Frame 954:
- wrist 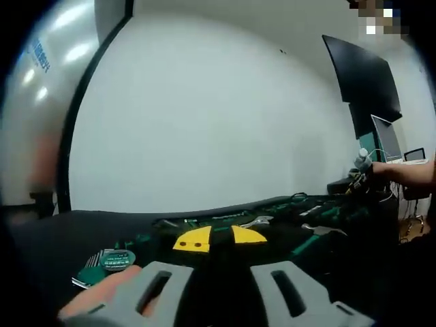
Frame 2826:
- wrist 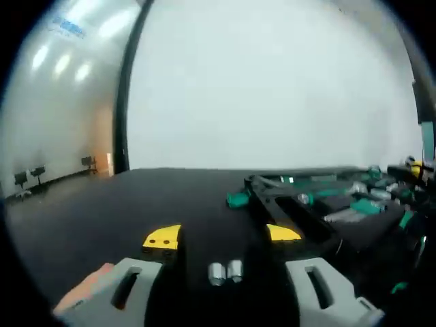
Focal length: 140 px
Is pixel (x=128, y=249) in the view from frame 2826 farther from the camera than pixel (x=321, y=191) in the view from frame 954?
Nope
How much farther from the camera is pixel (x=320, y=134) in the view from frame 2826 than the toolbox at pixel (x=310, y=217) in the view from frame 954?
12.2 inches
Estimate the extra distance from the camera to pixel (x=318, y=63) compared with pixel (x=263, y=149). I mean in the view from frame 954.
22.1 inches
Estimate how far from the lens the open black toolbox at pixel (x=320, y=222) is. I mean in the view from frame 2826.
3.5 inches
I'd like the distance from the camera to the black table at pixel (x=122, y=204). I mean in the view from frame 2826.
6.2 inches
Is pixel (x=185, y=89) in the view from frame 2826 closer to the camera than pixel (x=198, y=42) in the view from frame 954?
Yep
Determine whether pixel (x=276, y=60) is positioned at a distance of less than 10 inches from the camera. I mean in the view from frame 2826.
Nope
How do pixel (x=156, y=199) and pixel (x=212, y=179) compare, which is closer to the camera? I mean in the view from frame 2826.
Pixel (x=156, y=199)
